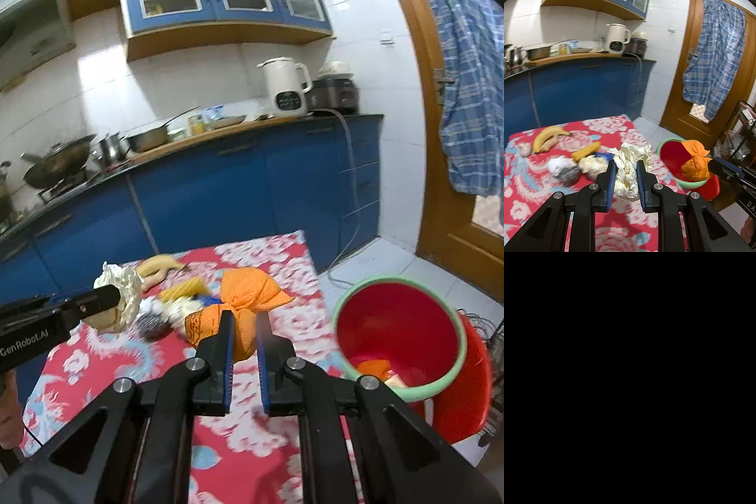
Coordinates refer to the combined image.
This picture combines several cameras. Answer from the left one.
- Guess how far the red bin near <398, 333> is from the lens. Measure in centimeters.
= 42.5
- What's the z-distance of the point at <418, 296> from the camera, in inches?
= 14.6
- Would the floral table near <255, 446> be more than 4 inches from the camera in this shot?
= Yes
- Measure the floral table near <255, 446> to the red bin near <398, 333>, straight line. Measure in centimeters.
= 39.0
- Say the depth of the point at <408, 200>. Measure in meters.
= 1.110
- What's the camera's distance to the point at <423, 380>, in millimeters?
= 349
